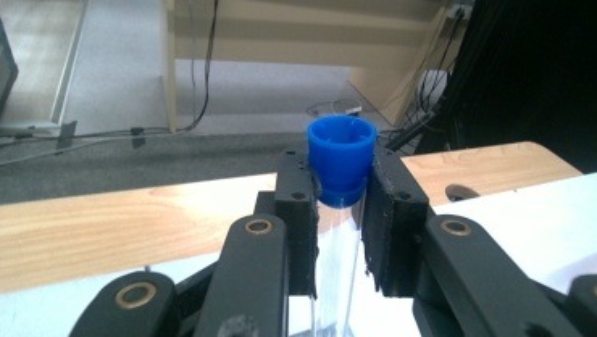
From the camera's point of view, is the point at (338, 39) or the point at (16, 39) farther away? point at (16, 39)
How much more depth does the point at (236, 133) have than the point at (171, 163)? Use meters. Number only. 0.24
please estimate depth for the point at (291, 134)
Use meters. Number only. 1.67
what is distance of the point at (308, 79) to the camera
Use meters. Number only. 2.20
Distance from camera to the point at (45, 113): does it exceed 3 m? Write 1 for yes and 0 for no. 0
